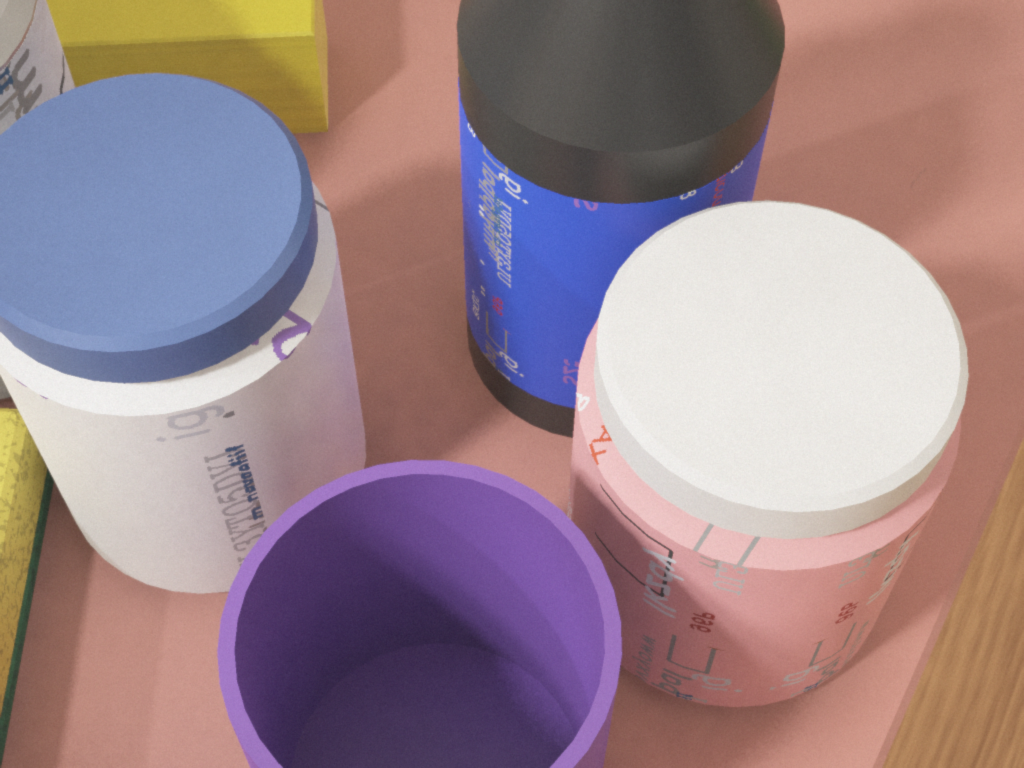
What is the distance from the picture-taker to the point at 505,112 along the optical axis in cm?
31.0

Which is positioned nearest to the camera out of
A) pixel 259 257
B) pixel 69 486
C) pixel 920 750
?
pixel 259 257

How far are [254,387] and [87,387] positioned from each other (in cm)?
3.2

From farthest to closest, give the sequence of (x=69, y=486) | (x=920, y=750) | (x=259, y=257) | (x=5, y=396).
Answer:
1. (x=920, y=750)
2. (x=5, y=396)
3. (x=69, y=486)
4. (x=259, y=257)

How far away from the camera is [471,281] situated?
1.244ft

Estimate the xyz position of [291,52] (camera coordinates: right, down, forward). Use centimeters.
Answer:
(-5.9, -8.9, 42.4)

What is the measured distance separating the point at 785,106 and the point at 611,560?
18.7 cm

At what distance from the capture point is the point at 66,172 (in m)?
0.307

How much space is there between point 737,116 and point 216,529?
0.467 ft

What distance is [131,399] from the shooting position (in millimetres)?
300

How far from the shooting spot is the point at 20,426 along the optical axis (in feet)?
1.209

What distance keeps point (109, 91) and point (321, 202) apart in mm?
48

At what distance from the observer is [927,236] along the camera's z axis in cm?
43.5

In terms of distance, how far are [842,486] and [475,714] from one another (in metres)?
0.117

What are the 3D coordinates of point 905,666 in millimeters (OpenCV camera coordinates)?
(92, 66, 369)

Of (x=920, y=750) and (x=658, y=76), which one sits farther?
(x=920, y=750)

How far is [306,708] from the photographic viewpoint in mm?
352

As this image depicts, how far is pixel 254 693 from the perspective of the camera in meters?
0.300

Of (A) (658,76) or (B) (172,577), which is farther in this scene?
(B) (172,577)

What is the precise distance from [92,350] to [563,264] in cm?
10.4

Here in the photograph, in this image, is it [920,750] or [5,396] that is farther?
[920,750]

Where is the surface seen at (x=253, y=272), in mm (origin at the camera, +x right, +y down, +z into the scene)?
(-48, -21, 294)

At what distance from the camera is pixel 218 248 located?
0.297 m
